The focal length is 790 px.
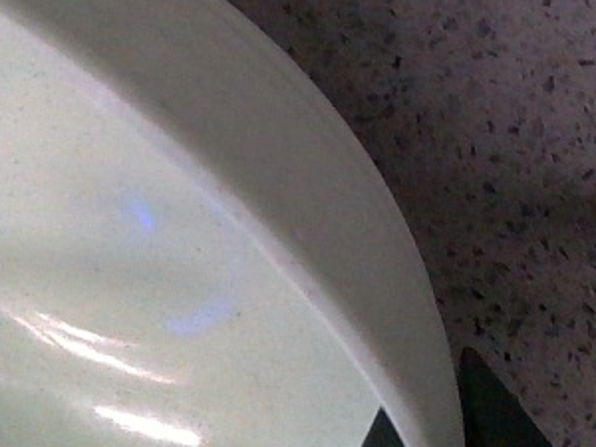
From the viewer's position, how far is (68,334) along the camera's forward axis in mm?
149

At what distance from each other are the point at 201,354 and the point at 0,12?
0.091 m

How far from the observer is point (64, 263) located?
0.143m

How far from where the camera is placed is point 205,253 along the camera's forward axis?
0.130 metres

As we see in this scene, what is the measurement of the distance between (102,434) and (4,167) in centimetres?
5.1

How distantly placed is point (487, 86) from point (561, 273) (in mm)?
37

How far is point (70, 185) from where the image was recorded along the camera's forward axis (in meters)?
0.134

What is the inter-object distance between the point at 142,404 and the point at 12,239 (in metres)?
0.037

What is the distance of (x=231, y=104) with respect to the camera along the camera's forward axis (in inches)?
2.71

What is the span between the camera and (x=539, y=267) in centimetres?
14.1

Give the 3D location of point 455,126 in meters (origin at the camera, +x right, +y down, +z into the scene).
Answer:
(0.029, -0.018, 0.144)

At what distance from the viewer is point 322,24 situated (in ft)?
0.493

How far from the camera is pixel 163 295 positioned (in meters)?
0.138

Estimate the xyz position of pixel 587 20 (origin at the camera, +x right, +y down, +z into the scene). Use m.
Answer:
(0.053, -0.037, 0.141)

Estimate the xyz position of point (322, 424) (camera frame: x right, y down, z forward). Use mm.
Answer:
(4, 31, 126)

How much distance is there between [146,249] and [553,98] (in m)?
0.077

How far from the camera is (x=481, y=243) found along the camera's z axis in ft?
0.470
